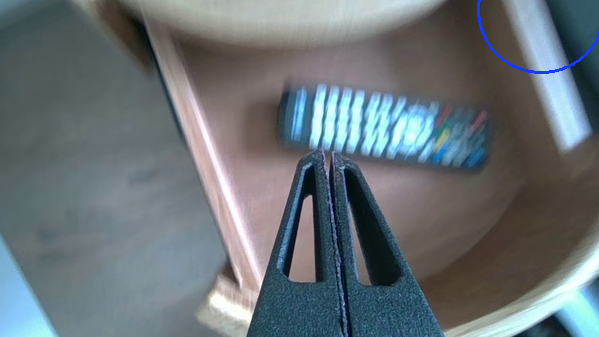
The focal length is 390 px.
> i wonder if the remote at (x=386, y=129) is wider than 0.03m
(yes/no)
Yes
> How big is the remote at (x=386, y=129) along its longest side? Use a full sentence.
Measured end to end, the remote at (x=386, y=129) is approximately 0.187m.
